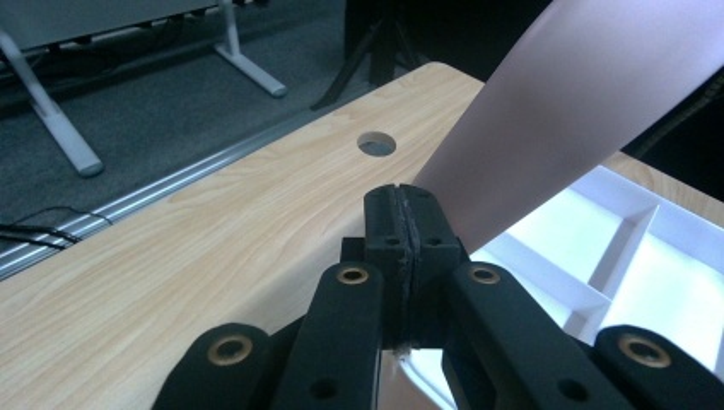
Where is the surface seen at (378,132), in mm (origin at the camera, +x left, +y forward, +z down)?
(-21, 488, -96)

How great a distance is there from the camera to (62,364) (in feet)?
0.88

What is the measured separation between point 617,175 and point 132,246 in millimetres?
405

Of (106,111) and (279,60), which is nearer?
(106,111)

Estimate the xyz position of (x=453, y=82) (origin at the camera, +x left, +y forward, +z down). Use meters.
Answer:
(-0.145, 0.590, -0.195)

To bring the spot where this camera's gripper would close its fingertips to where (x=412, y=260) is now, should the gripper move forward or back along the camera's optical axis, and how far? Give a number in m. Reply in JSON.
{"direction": "back", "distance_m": 0.032}

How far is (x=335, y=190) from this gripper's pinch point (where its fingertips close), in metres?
0.30

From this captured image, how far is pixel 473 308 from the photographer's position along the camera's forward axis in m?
0.07

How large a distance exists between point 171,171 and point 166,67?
69.7cm

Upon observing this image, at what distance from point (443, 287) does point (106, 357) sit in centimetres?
30.1

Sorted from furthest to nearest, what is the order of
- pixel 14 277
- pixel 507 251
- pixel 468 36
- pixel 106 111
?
pixel 106 111 → pixel 468 36 → pixel 14 277 → pixel 507 251

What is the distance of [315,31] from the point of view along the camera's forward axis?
2.03m

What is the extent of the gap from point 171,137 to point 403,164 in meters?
1.17

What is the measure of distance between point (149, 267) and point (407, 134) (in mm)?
332

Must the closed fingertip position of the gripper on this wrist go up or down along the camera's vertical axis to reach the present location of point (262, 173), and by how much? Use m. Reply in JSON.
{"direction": "up", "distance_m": 0.043}

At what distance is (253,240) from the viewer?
1.170 ft

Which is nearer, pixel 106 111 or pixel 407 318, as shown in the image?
pixel 407 318

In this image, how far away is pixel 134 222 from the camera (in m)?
0.36

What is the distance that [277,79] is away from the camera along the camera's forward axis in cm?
166.7

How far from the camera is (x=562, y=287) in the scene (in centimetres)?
21.3

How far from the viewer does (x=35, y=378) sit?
262 mm

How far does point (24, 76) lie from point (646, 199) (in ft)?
5.43

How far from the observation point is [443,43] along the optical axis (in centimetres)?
139.1

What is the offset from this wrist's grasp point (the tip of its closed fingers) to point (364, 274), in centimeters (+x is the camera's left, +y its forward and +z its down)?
(0.9, -3.8, 0.6)

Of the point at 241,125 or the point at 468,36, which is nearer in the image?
the point at 468,36

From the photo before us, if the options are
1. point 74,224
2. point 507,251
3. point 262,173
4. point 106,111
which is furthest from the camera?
point 106,111

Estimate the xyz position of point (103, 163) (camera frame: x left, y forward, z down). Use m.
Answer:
(0.858, 1.220, -0.140)
